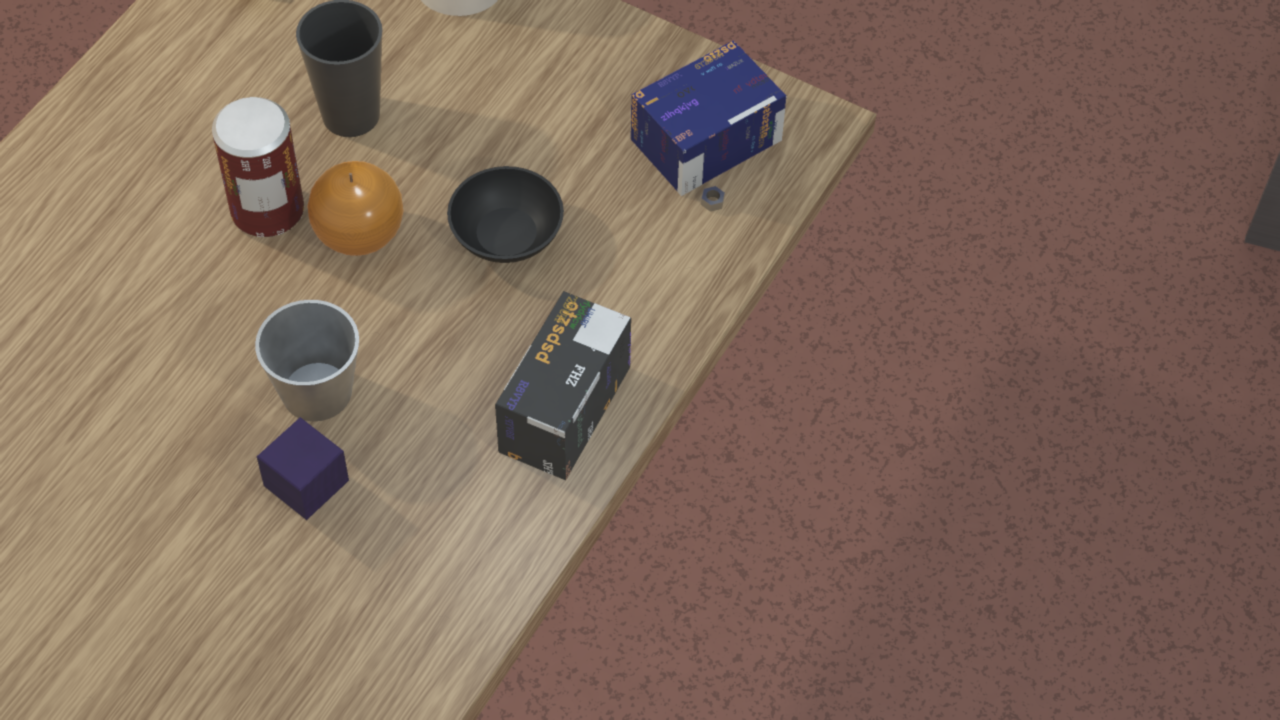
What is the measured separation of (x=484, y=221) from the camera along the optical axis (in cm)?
199.6

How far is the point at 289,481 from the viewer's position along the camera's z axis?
1.791 metres

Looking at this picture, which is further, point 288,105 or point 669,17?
point 669,17

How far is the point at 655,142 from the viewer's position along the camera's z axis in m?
2.009

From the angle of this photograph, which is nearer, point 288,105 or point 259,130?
point 259,130

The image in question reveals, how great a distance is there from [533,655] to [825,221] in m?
0.790

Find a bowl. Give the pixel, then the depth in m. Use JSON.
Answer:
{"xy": [505, 214], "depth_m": 2.000}

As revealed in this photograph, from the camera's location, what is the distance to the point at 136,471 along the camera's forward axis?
1851mm

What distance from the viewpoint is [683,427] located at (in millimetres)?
2975

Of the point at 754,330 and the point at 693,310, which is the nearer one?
the point at 693,310

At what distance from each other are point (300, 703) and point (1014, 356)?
1545 mm

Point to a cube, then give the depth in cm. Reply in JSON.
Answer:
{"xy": [303, 468], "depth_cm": 179.8}

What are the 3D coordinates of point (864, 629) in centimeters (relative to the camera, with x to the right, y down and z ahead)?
(28.3, 34.0, 281.3)

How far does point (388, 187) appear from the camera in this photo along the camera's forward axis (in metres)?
1.938

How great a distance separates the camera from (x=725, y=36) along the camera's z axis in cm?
335.9

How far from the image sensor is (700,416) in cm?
298.5

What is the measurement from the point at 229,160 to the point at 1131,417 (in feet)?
4.955

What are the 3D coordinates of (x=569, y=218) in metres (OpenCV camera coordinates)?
(-0.063, -0.127, 2.004)

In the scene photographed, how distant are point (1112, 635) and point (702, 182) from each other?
42.63 inches
